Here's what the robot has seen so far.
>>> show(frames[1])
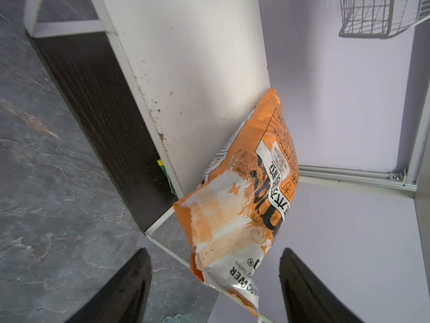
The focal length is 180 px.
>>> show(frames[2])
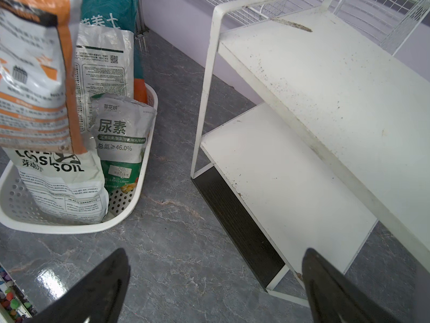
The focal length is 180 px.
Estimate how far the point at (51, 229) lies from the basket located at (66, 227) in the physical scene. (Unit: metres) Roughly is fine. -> The point at (51, 229) lies at a distance from the basket located at (66, 227) of about 0.02 m.
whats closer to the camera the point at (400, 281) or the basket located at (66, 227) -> Of the point at (400, 281) and the basket located at (66, 227), nearest the camera position is the basket located at (66, 227).
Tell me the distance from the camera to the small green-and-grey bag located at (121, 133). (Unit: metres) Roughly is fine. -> The depth of the small green-and-grey bag located at (121, 133) is 0.33 m.
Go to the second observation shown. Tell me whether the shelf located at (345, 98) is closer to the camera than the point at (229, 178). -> Yes
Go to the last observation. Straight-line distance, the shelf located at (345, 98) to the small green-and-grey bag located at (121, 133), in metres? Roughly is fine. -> The small green-and-grey bag located at (121, 133) lies at a distance from the shelf located at (345, 98) of about 0.33 m.
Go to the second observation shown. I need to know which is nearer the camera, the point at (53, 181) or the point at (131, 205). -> Comparing the point at (53, 181) and the point at (131, 205), the smaller distance from the camera belongs to the point at (53, 181).
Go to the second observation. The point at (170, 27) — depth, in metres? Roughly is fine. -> The distance from the camera to the point at (170, 27) comes out to 0.64 m.
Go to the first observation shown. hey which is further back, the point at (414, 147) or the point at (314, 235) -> Between the point at (414, 147) and the point at (314, 235), the one lying at greater depth is the point at (314, 235).
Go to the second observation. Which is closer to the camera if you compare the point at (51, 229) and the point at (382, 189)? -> Of the two, the point at (51, 229) and the point at (382, 189), the one nearest the camera is the point at (382, 189).
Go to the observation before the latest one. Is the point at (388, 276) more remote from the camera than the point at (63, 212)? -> Yes
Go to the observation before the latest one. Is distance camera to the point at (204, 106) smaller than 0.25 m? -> Yes
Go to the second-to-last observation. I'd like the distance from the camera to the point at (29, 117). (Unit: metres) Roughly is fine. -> The range from the camera to the point at (29, 117) is 0.20 m.
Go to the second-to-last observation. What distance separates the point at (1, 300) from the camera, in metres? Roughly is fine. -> From the lens, the point at (1, 300) is about 0.20 m away.
